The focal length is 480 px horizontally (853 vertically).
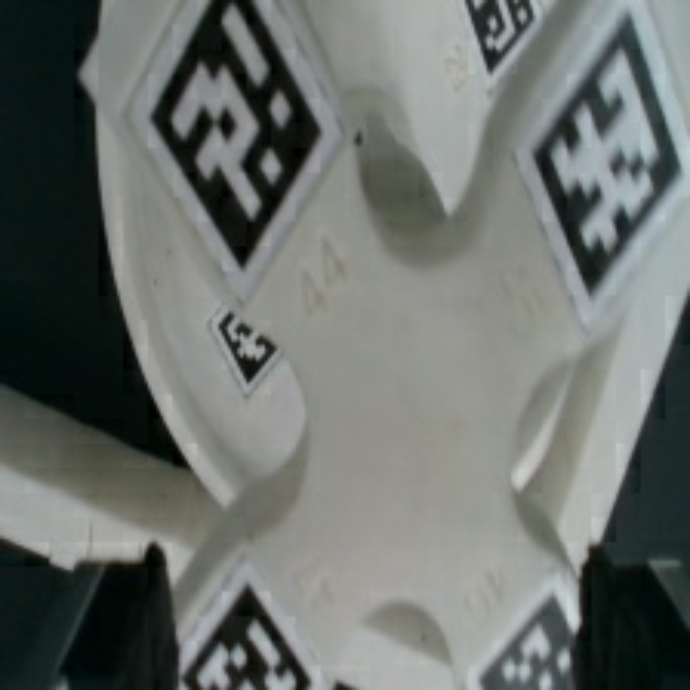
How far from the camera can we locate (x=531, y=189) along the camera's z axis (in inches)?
3.26

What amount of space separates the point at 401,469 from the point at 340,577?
0.018 m

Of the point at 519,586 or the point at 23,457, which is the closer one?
the point at 519,586

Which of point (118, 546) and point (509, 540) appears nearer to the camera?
point (509, 540)

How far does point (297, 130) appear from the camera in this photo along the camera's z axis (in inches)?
3.11

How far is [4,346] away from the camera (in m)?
0.216

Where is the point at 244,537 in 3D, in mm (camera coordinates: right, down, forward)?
(-21, 22, 96)

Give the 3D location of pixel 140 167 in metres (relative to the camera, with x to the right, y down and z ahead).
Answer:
(-0.034, -0.016, 0.080)

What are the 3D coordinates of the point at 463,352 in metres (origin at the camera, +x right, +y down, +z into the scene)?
(0.021, 0.001, 0.089)

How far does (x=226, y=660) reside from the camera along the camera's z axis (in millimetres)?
100

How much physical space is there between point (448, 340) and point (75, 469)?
0.612 feet

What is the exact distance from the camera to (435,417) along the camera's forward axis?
0.303 feet

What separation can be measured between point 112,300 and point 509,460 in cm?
17.9

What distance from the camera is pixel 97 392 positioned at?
0.726ft

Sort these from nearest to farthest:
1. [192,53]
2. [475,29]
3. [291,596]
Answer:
[192,53] < [291,596] < [475,29]

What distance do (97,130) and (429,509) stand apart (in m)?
0.152

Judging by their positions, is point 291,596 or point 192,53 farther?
point 291,596

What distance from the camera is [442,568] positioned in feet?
0.326

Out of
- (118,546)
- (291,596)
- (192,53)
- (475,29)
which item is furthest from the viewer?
(118,546)

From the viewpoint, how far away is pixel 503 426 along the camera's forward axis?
93mm

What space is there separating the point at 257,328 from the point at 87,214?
152 millimetres

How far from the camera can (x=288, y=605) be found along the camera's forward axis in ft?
0.322
